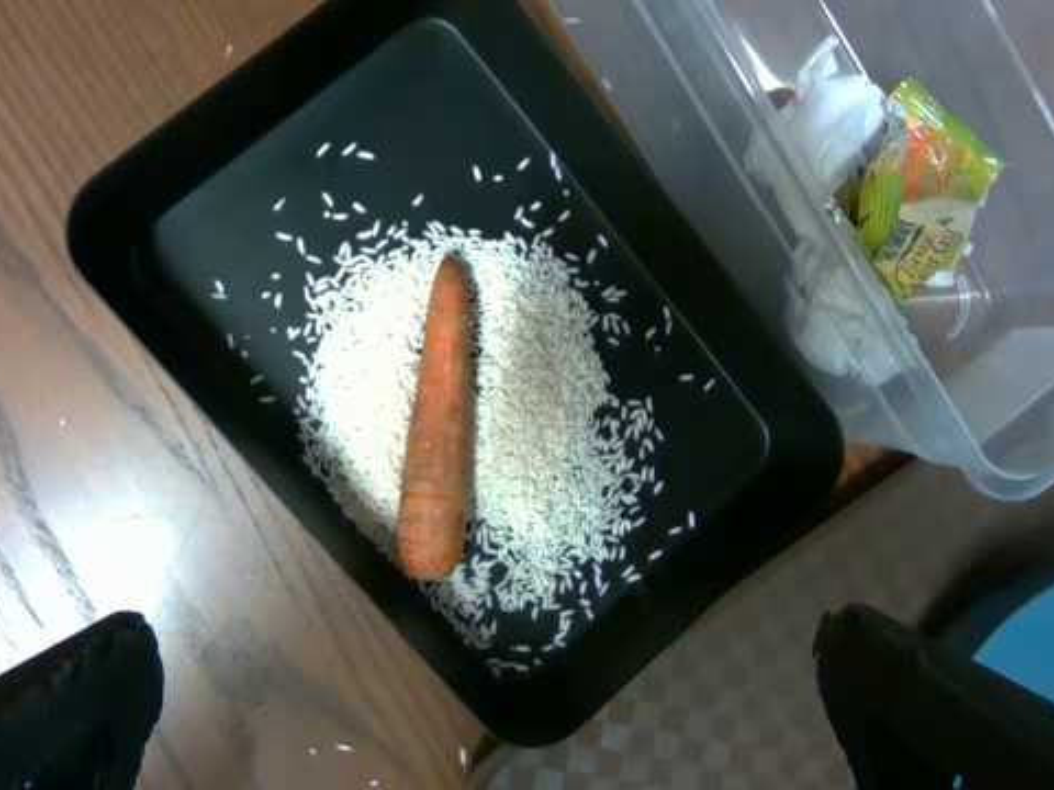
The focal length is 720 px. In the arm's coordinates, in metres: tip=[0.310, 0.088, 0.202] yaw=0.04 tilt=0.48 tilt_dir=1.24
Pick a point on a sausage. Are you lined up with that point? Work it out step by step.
Sausage: pixel (438, 418)
Spot straight below the gripper: (390, 470)
Offset right in the image ≈ 0.018 m
Offset up in the image ≈ 0.022 m
Image right, in the arm's axes = (cos(yaw), sin(yaw)) = (cos(0.04), sin(0.04)) = (0.999, 0.040)
Image up, in the arm's axes = (-sin(yaw), cos(yaw)) = (-0.040, 0.999)
Move = offset right × image right + offset up × image up = 0.018 × (0.999, 0.040) + 0.022 × (-0.040, 0.999) = (0.017, 0.023) m
Target = tip + move = (0.310, 0.088) + (0.017, 0.023) = (0.327, 0.111) m
Length of the move = √(0.017² + 0.023²) = 0.029 m
Lined up (within 0.02 m)? 0.029 ≥ 0.02, so no
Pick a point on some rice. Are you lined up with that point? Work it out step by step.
Rice: pixel (523, 418)
Spot straight below the gripper: (390, 470)
Offset right in the image ≈ 0.057 m
Offset up in the image ≈ 0.022 m
Image right, in the arm's axes = (cos(yaw), sin(yaw)) = (cos(0.04), sin(0.04)) = (0.999, 0.040)
Image up, in the arm's axes = (-sin(yaw), cos(yaw)) = (-0.040, 0.999)
Move = offset right × image right + offset up × image up = 0.057 × (0.999, 0.040) + 0.022 × (-0.040, 0.999) = (0.056, 0.024) m
Target = tip + move = (0.310, 0.088) + (0.056, 0.024) = (0.366, 0.112) m
Length of the move = √(0.056² + 0.024²) = 0.061 m
Lined up (within 0.02 m)? 0.061 ≥ 0.02, so no
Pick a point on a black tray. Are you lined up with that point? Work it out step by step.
Black tray: pixel (128, 198)
Spot straight below the gripper: (390, 470)
Offset right in the image ≈ -0.098 m
Offset up in the image ≈ 0.104 m
Image right, in the arm's axes = (cos(yaw), sin(yaw)) = (cos(0.04), sin(0.04)) = (0.999, 0.040)
Image up, in the arm's axes = (-sin(yaw), cos(yaw)) = (-0.040, 0.999)
Move = offset right × image right + offset up × image up = -0.098 × (0.999, 0.040) + 0.104 × (-0.040, 0.999) = (-0.102, 0.100) m
Target = tip + move = (0.310, 0.088) + (-0.102, 0.100) = (0.208, 0.188) m
Length of the move = √((-0.102)² + 0.100²) = 0.143 m
Lined up (within 0.02 m)? 0.143 ≥ 0.02, so no
